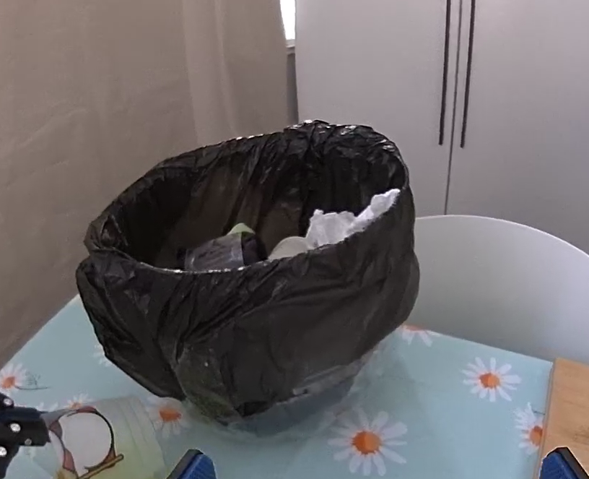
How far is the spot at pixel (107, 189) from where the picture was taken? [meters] Depth: 0.849 m.
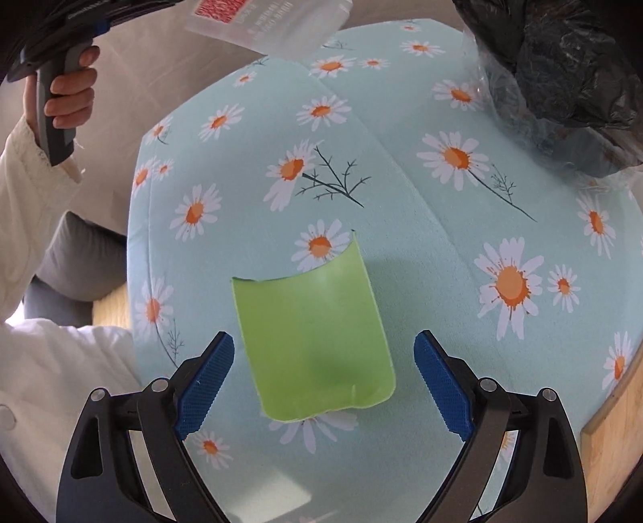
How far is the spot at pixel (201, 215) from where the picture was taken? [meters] Depth: 0.203 m.
